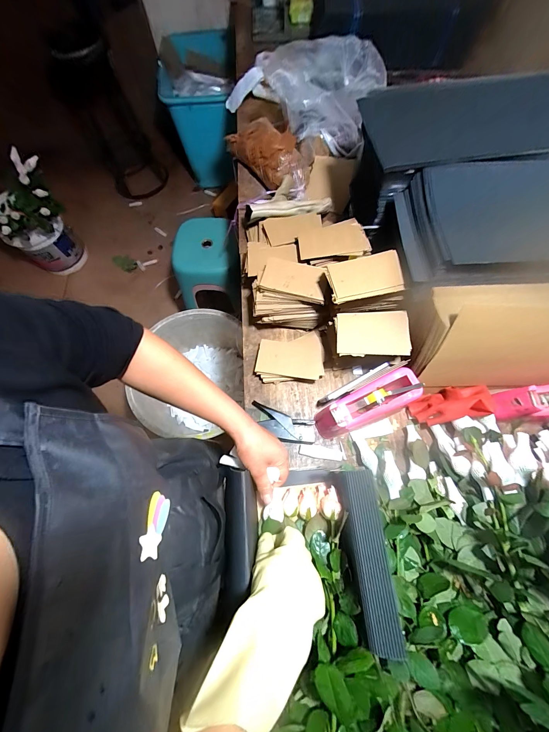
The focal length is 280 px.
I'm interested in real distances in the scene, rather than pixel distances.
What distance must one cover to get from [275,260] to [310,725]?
0.760 meters

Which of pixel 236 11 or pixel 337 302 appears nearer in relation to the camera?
pixel 337 302

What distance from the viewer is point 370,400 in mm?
549

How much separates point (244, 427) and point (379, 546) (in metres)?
0.242

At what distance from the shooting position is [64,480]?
0.188 metres

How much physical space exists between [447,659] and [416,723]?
0.096m

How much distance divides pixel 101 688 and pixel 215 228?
4.210 feet

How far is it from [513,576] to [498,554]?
0.029 m

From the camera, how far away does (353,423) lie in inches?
21.95

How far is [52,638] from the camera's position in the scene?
0.511ft

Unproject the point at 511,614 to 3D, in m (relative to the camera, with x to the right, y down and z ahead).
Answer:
(0.356, 0.372, 0.417)

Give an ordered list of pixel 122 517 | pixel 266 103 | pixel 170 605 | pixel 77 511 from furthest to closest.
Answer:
pixel 266 103 → pixel 170 605 → pixel 122 517 → pixel 77 511

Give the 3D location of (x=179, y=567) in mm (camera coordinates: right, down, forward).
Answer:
(-107, 228, 315)

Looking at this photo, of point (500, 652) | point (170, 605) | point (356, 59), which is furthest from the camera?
point (356, 59)

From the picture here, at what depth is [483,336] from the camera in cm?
49.8

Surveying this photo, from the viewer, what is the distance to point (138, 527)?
218 mm

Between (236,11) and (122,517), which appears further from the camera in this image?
(236,11)

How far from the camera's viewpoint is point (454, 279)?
484 mm

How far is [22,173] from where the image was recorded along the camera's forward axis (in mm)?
1374

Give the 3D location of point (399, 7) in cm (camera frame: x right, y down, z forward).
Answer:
(33.8, -97.3, 75.3)

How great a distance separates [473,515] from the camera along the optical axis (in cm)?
47.7

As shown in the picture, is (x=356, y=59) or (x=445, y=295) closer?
(x=445, y=295)

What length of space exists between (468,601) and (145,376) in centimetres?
63.5
